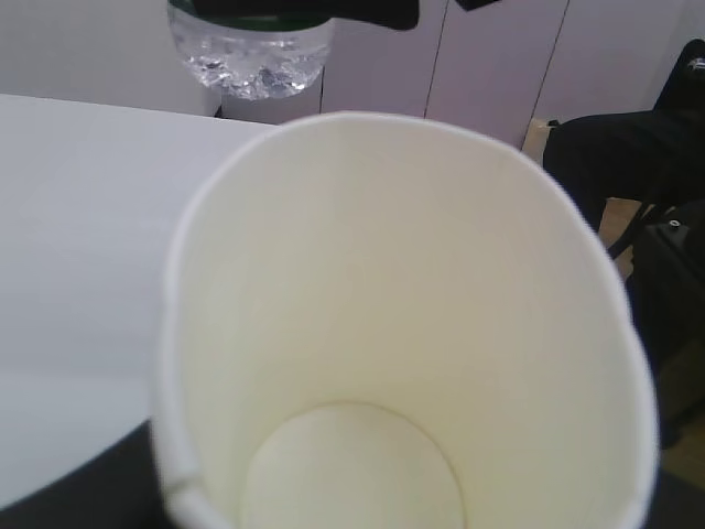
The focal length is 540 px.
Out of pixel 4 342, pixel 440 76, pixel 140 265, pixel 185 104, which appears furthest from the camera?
pixel 440 76

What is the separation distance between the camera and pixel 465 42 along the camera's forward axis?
1759 millimetres

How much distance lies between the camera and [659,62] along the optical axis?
1792mm

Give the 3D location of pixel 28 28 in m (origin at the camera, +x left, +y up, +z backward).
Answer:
(0.470, 0.316, -0.791)

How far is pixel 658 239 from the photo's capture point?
34.7 cm

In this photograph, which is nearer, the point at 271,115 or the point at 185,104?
the point at 185,104

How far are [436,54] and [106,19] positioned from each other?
107.0 centimetres

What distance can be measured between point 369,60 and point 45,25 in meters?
1.106

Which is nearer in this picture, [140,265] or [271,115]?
[140,265]

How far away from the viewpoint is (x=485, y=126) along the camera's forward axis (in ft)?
6.274

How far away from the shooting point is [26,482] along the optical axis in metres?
0.217

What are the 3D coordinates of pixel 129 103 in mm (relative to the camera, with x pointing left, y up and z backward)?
(473, 304, -1156)

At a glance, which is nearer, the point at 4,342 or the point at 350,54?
the point at 4,342

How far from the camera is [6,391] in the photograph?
25.0cm

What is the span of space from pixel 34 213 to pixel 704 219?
426mm

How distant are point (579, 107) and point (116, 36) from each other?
1.488 meters

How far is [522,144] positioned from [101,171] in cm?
174.6

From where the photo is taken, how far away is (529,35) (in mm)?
1748

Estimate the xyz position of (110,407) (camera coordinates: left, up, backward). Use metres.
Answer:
(0.111, -0.074, -0.250)

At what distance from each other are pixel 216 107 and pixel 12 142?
143.5 cm

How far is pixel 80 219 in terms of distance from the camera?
1.200ft

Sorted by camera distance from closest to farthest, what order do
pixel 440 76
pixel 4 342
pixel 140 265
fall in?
pixel 4 342 → pixel 140 265 → pixel 440 76

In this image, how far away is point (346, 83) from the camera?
1813 millimetres
